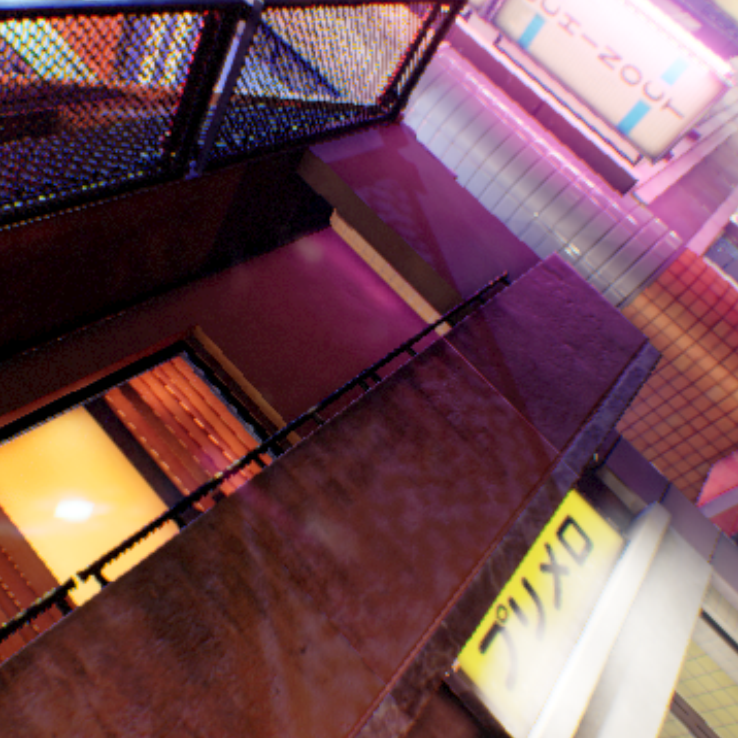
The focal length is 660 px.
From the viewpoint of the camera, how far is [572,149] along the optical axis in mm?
9822

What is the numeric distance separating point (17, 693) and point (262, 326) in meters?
3.72

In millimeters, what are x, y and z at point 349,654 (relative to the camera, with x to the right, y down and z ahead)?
(-92, 1202, 2782)

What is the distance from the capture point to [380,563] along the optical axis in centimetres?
312

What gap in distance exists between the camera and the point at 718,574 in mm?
5828

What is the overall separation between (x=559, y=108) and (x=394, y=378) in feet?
24.8

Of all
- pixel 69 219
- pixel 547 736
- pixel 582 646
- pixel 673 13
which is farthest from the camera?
pixel 673 13

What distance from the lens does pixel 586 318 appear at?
17.8 feet

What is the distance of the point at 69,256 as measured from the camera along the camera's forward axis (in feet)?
12.9

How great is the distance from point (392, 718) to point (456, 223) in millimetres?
3956

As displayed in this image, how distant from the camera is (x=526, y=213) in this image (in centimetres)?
965

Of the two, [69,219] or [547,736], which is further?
[547,736]

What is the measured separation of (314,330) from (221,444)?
4.48 feet

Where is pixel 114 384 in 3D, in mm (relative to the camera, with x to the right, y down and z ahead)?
(-1869, 112, 4671)

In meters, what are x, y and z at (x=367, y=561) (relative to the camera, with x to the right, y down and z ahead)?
(-0.02, 0.90, 3.09)

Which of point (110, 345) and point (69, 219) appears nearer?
point (69, 219)

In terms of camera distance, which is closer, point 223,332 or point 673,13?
point 223,332

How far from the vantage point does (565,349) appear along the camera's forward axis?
16.4 ft

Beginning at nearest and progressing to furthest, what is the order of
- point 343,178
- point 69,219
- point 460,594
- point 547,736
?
point 460,594
point 69,219
point 547,736
point 343,178

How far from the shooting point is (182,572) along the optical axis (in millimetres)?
2631

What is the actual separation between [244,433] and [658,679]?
11.3ft

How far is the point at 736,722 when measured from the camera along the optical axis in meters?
6.25

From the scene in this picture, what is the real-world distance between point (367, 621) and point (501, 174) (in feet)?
26.3
